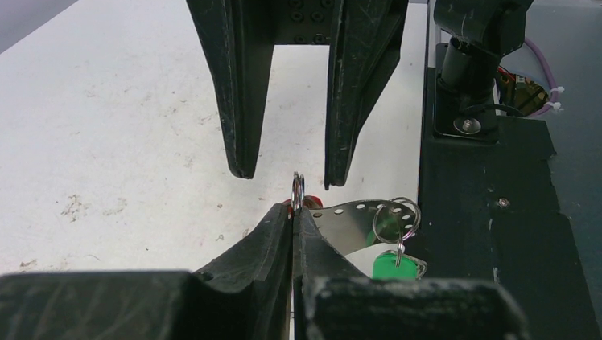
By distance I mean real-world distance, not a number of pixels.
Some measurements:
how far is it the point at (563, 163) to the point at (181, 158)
My estimate is 42.0 cm.
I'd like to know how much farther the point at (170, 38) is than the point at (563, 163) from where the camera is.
Just about 23.3 cm.
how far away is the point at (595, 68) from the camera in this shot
About 46.4 cm from the camera.
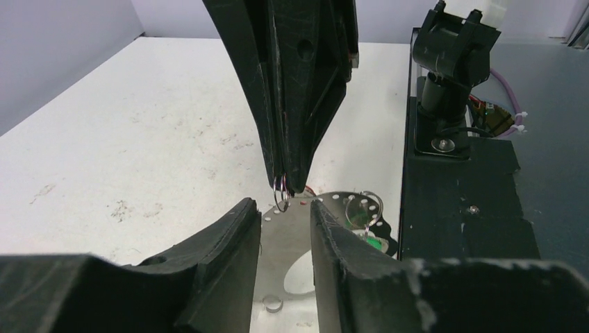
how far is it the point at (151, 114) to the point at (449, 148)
My estimate is 49.9 cm.
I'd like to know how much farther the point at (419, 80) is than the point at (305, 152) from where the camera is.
Just about 36.2 cm.
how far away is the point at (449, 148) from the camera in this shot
About 40.8 cm from the camera.
